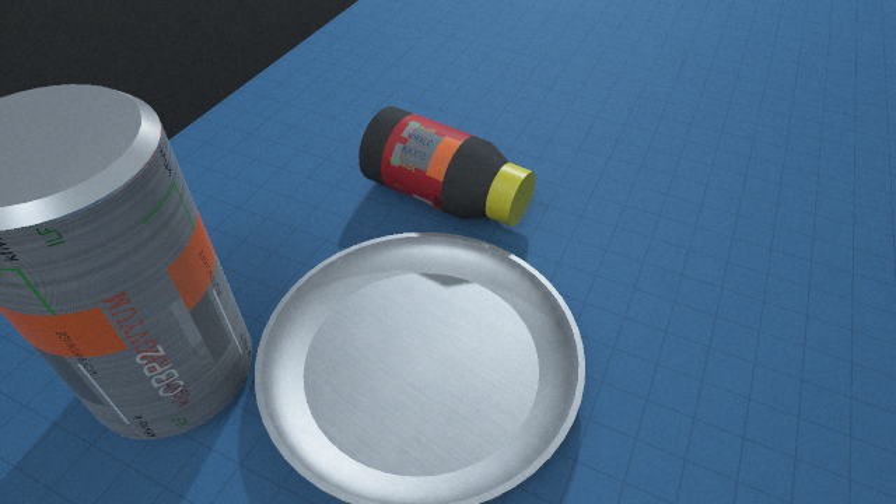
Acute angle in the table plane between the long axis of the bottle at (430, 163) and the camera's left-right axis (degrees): 32
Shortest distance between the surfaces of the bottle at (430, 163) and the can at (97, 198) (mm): 102
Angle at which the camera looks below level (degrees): 47
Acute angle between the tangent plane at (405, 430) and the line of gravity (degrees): 90
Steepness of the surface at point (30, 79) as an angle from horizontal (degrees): 90
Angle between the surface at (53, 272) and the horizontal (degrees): 90
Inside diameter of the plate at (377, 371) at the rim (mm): 131
